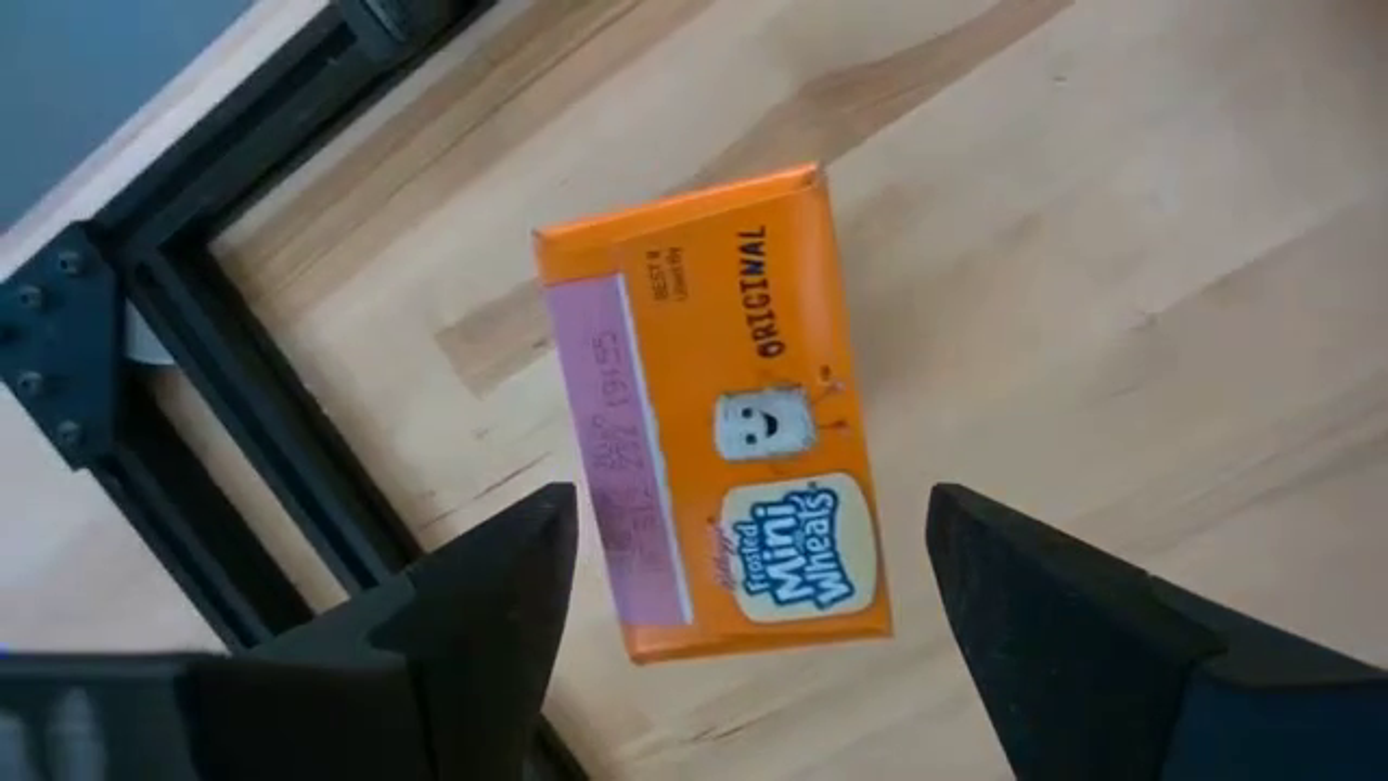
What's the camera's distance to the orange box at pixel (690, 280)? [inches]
~4.1 in

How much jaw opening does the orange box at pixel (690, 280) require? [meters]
~0.044 m

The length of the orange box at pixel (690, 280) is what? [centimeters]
~7.2 cm

